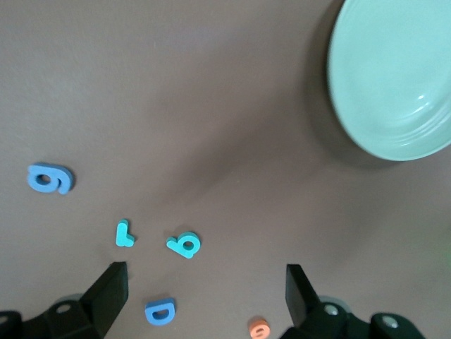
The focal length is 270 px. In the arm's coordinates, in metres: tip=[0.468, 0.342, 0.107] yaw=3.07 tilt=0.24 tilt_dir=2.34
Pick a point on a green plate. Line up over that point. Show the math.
Green plate: at (389, 63)
Spot straight below the gripper: (193, 198)
Error right in the image ≈ 0.199 m
Error up in the image ≈ 0.129 m
Image right, in the arm's axes = (cos(yaw), sin(yaw)) = (cos(3.07), sin(3.07)) = (-0.997, 0.072)
Image up, in the arm's axes = (-sin(yaw), cos(yaw)) = (-0.072, -0.997)
Move = error right * image right + error up * image up = 0.199 * (-0.997, 0.072) + 0.129 * (-0.072, -0.997) = (-0.208, -0.114) m
New position = tip + move = (0.468, 0.342) + (-0.208, -0.114) = (0.260, 0.228) m
Distance to move = sqrt((-0.208)^2 + (-0.114)^2) = 0.237 m
Lined up already (within 0.02 m)? 0.237 >= 0.02, so no
